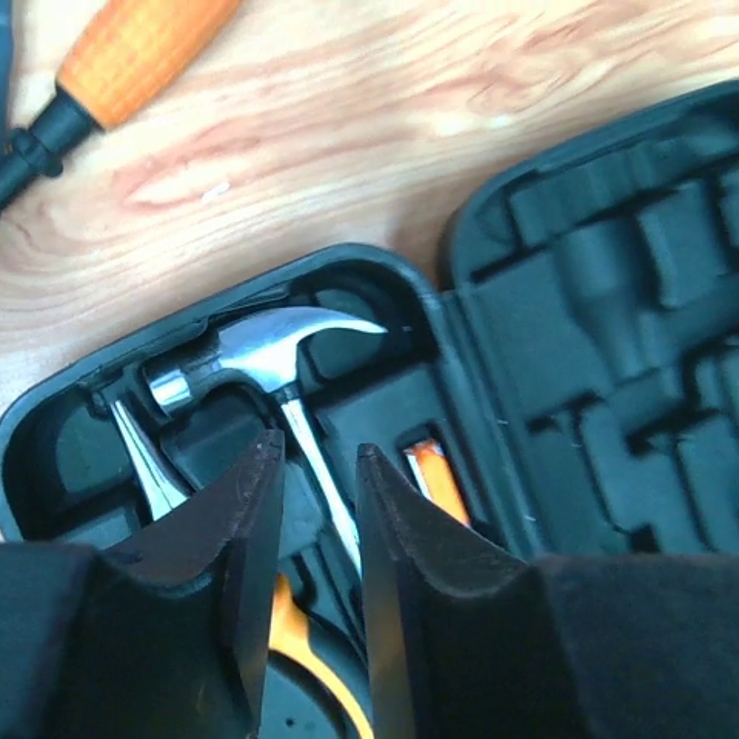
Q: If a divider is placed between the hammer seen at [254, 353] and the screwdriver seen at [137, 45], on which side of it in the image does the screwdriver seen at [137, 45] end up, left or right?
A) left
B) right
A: A
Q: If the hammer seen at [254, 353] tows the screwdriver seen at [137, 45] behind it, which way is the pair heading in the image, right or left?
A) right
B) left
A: A
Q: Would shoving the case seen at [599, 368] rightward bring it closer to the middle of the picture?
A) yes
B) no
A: B
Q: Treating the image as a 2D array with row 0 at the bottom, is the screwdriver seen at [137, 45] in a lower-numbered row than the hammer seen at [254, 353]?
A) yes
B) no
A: B
